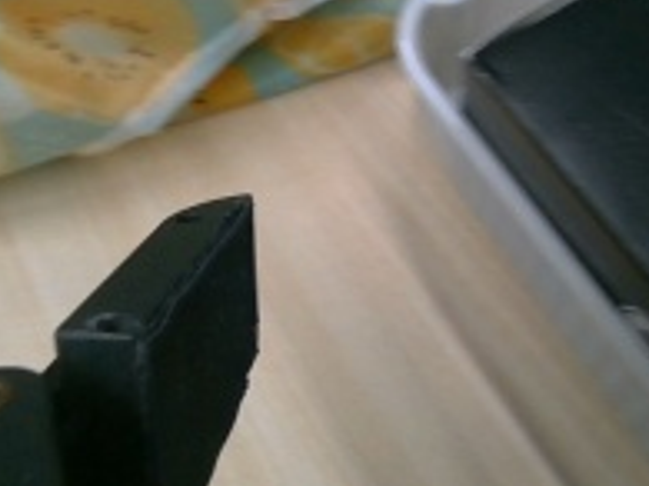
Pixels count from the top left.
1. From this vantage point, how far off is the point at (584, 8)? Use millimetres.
148
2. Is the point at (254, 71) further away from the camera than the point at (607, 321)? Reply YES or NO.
YES
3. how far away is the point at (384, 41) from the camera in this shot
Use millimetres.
212
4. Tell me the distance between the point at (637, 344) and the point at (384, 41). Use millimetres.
118
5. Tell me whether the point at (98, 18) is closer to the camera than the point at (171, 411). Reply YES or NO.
NO
